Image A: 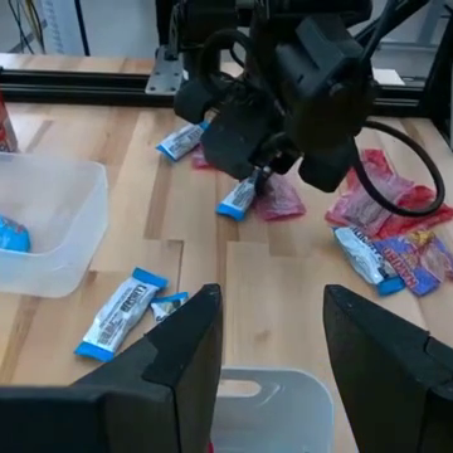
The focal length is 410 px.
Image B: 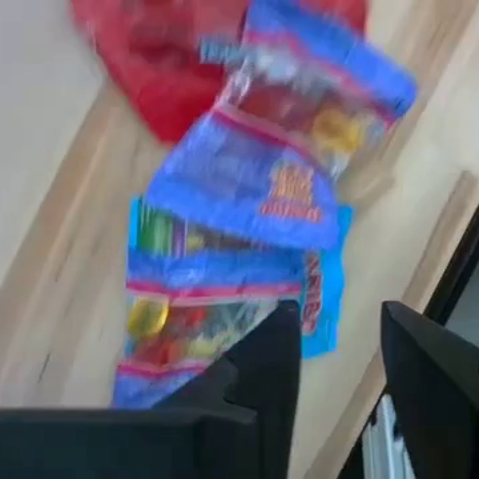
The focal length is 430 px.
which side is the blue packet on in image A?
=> Left
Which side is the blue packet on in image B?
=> Right
